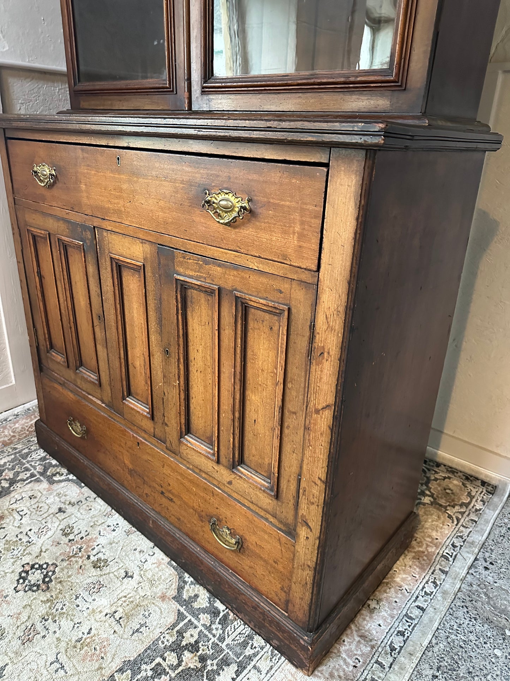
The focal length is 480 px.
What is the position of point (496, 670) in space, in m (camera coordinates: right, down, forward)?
(0.52, 0.71, 1.03)

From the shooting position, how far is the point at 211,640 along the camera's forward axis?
42.2 inches

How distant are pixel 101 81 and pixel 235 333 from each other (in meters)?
0.78

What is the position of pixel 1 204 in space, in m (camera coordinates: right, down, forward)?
(-0.87, -0.47, 1.65)

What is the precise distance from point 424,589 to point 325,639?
12.9 inches

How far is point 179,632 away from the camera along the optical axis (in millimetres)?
1082

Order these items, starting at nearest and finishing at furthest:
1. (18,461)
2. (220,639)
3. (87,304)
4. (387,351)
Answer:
1. (387,351)
2. (220,639)
3. (87,304)
4. (18,461)

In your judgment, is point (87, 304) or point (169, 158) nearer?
point (169, 158)

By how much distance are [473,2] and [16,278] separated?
1.59m

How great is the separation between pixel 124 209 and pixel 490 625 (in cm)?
128

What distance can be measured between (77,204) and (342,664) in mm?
1211

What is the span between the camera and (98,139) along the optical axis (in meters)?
1.04

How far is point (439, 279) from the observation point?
987mm

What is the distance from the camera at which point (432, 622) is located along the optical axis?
112 centimetres

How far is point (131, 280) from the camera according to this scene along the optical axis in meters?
1.12

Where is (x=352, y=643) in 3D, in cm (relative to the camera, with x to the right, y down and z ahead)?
(22, 68, 108)

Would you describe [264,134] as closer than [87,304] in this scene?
Yes

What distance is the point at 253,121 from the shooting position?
0.73 metres

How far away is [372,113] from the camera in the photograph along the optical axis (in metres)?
0.78

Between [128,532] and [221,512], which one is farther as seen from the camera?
[128,532]

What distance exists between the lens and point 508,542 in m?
1.36

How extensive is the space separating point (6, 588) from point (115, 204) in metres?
0.97

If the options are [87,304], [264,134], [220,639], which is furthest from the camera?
[87,304]
